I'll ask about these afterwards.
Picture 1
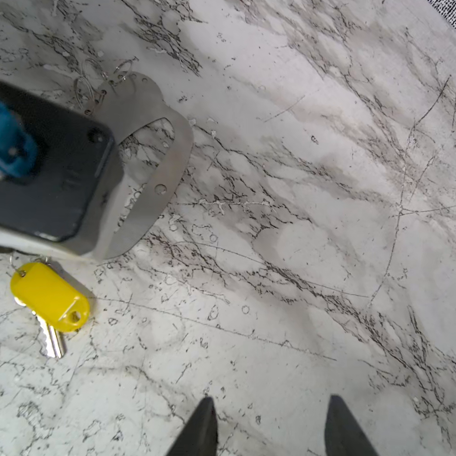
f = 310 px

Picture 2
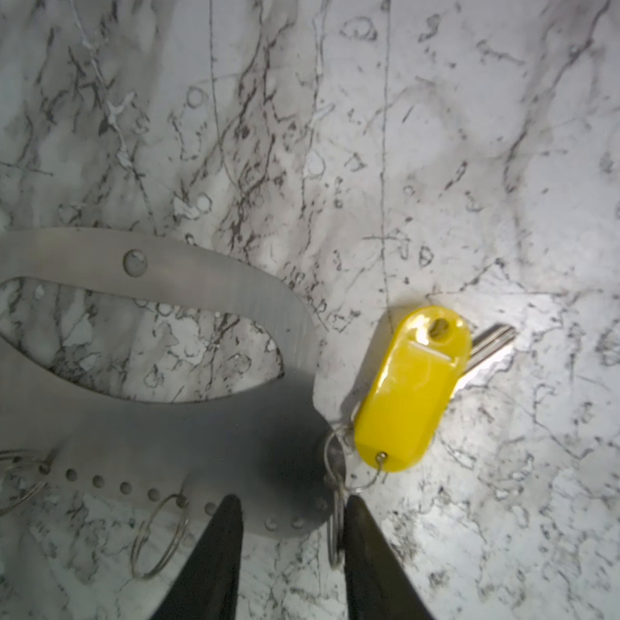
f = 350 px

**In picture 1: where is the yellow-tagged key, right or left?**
Left.

